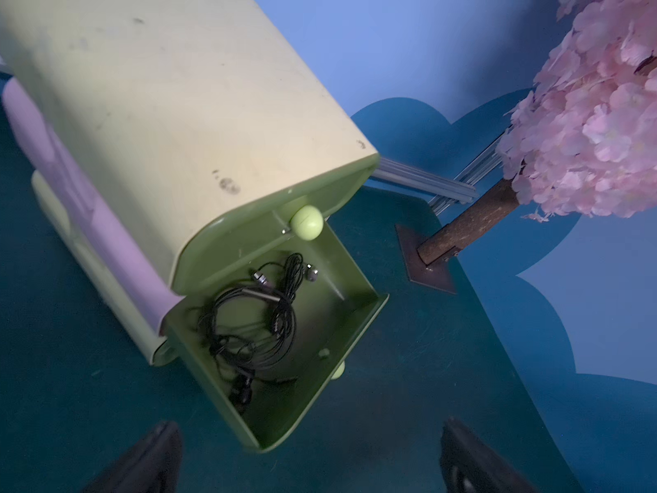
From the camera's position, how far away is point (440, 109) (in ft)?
1.93

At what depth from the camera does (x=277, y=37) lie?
23.6 centimetres

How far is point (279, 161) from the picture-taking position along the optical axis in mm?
161

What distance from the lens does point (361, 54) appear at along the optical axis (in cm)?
44.7

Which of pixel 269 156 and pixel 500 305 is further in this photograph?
pixel 500 305

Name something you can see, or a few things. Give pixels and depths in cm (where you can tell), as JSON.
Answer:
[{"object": "rough bark trunk", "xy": [467, 226], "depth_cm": 55.6}, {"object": "pink blossom tree", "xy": [625, 107]}, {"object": "squat yellow-green plastic drawer cabinet", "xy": [178, 107], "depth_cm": 13.9}, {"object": "dull metal foot plate", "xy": [429, 264], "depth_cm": 60.1}]

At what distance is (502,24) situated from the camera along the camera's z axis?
484 mm

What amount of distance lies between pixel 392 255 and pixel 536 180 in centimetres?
24.2

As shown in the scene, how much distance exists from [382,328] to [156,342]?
327mm

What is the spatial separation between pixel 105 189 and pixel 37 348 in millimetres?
200

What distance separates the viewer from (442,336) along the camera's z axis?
1.677ft

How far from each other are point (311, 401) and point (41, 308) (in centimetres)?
26.2

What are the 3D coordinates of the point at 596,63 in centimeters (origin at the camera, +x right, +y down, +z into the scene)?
(31.4, -20.0, 35.7)

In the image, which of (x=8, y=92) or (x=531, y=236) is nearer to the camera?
(x=8, y=92)

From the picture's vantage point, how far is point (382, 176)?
600 mm

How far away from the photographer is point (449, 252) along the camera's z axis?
0.59 m

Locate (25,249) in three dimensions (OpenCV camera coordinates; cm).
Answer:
(-29.9, 0.2, 25.2)

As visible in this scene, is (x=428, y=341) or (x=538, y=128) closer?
(x=538, y=128)
